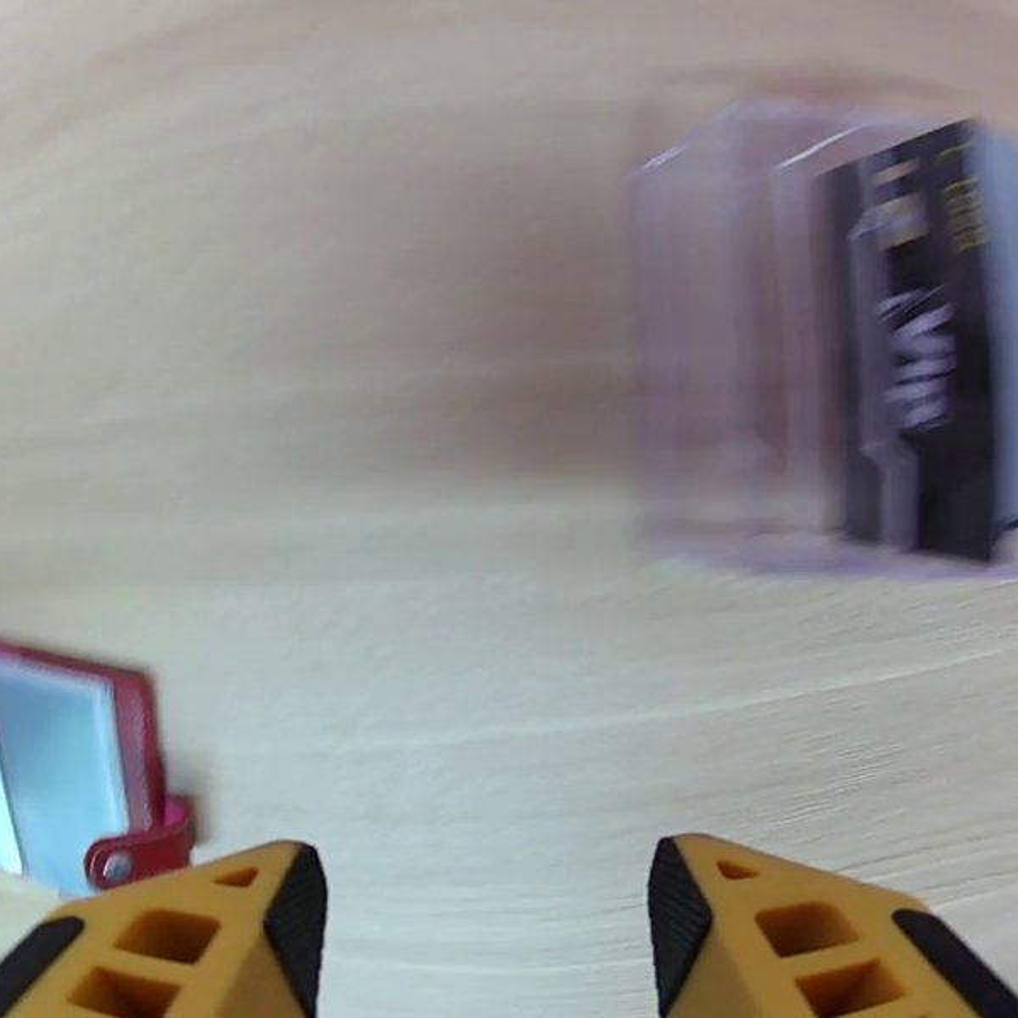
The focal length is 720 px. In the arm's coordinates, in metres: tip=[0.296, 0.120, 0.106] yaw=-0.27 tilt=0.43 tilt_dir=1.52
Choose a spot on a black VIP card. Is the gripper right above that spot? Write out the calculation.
Black VIP card: pixel (910, 228)
Going straight down, the gripper lands at: (525, 679)
Gap right in the picture ≈ 0.092 m
Gap up in the picture ≈ 0.111 m
Picture right, in the arm's axes = (cos(yaw), sin(yaw)) = (cos(-0.27), sin(-0.27)) = (0.964, -0.267)
Picture up, in the arm's axes = (-sin(yaw), cos(yaw)) = (0.267, 0.964)
Move = gap right * picture right + gap up * picture up = 0.092 * (0.964, -0.267) + 0.111 * (0.267, 0.964) = (0.118, 0.082) m
Target = tip + move = (0.296, 0.120) + (0.118, 0.082) = (0.414, 0.202) m
Distance to move = sqrt(0.118^2 + 0.082^2) = 0.144 m
Lined up (within 0.02 m)? 0.144 >= 0.02, so no
